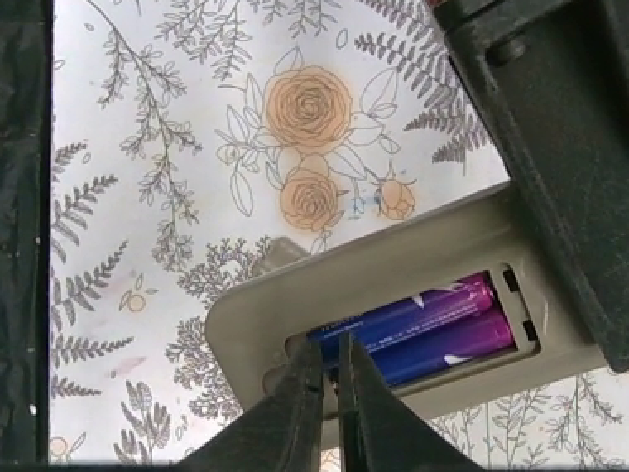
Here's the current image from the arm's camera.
(1) i need the depth for the spot at x=138, y=401
[cm] Use a full sentence.
Solution: The z-distance from the camera to the spot at x=138, y=401 is 29.1 centimetres.
(2) depth from camera for the spot at x=583, y=159
[cm] Use a full sentence.
Solution: The camera sees the spot at x=583, y=159 at a depth of 11.9 centimetres.
(3) Estimate the distance from the camera to the spot at x=239, y=2. [cm] Use a full sentence.
Solution: From where the picture was taken, the spot at x=239, y=2 is about 29.9 centimetres away.
(4) depth from camera for the spot at x=224, y=207
[cm] Use a full sentence.
Solution: The range from the camera to the spot at x=224, y=207 is 29.5 centimetres.
(5) Depth reading at the spot at x=340, y=212 (cm)? Use a full sentence.
Solution: The estimated depth of the spot at x=340, y=212 from the camera is 29.8 centimetres.
(6) Now find how far the spot at x=340, y=212 is from the spot at x=239, y=2. [cm] Use a full sentence.
Solution: The real-world distance between the spot at x=239, y=2 and the spot at x=340, y=212 is approximately 10.5 centimetres.
(7) What is the distance between the camera and the spot at x=144, y=423 (cm)? Use a full sentence.
Solution: The distance between the lens and the spot at x=144, y=423 is 29.1 centimetres.
